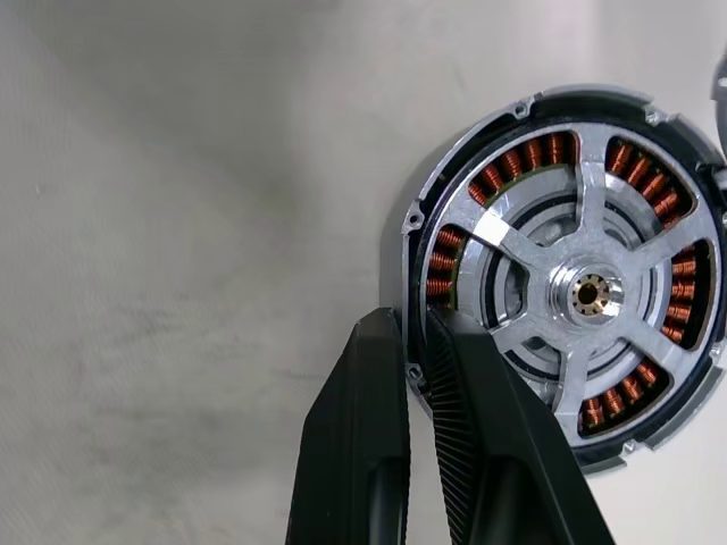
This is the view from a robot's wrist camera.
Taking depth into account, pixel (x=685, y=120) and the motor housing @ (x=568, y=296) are 0.054 m apart.
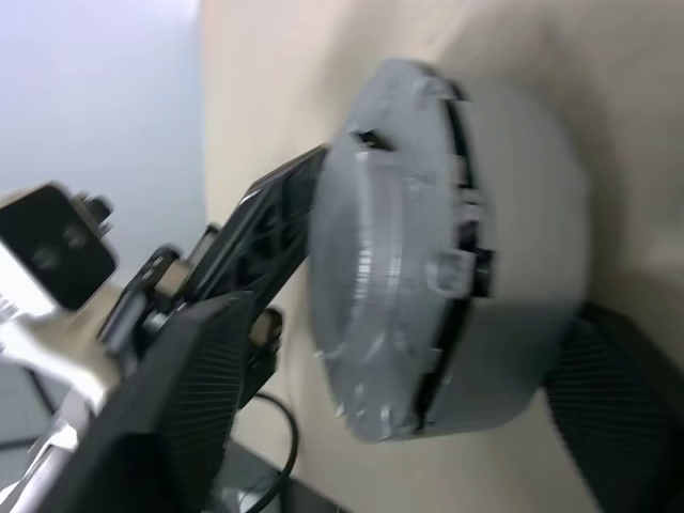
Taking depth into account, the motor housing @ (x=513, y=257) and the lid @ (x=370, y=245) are 0.024 m apart.
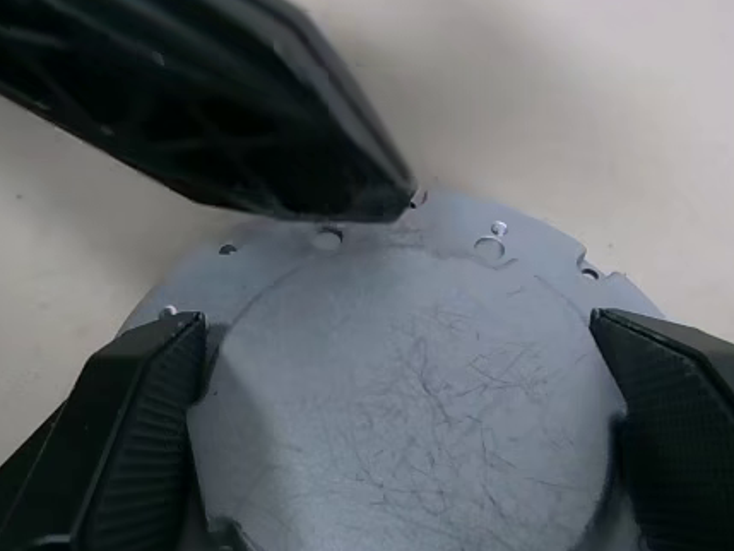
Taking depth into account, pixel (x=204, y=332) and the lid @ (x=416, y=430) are 0.032 m apart.
